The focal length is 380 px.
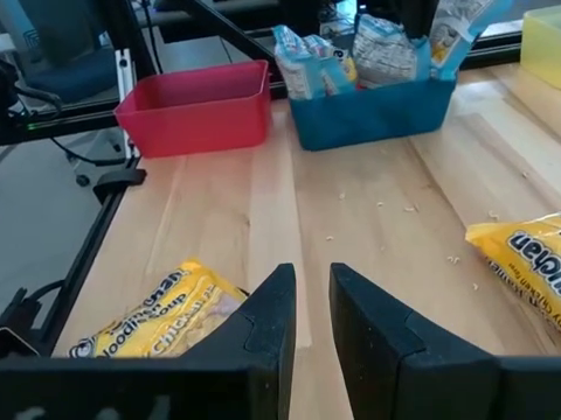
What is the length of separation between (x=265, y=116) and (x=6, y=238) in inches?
73.20

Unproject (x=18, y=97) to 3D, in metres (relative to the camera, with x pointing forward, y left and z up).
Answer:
(0.607, 0.421, 0.181)

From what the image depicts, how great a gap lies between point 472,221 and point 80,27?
2575 mm

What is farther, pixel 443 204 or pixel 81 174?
pixel 81 174

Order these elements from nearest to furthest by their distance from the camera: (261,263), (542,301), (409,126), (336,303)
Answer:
(336,303), (542,301), (261,263), (409,126)

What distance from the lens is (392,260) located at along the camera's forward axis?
303 millimetres

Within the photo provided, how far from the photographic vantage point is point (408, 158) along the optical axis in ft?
1.344

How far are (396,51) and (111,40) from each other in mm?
373

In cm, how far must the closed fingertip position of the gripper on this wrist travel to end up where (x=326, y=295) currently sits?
18.5

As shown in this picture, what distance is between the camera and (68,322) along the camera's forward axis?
11.92 inches

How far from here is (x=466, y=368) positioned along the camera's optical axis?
0.144ft

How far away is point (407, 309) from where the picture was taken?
0.076 m

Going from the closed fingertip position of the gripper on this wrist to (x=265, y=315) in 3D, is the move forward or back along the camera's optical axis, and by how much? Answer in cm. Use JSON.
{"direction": "back", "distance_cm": 3.7}

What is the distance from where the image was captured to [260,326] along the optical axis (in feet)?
0.223

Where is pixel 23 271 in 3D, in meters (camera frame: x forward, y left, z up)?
(1.586, 1.080, -0.259)

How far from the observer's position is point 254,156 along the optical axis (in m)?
0.458

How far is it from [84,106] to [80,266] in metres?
0.374

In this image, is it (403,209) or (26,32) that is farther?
(26,32)

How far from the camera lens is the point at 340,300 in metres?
0.092

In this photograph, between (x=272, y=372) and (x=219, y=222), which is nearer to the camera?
(x=272, y=372)

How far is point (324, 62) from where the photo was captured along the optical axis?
0.401 meters

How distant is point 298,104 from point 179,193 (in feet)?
0.538

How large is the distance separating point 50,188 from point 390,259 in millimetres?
2263

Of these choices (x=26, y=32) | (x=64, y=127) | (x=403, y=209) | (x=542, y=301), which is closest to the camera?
(x=542, y=301)

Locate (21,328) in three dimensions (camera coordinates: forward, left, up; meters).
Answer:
(0.265, 0.183, -0.084)

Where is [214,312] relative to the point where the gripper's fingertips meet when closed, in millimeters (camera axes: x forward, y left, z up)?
(134, 53, -46)

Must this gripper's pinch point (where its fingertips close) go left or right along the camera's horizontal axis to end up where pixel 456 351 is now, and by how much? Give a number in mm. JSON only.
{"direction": "right", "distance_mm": 17}
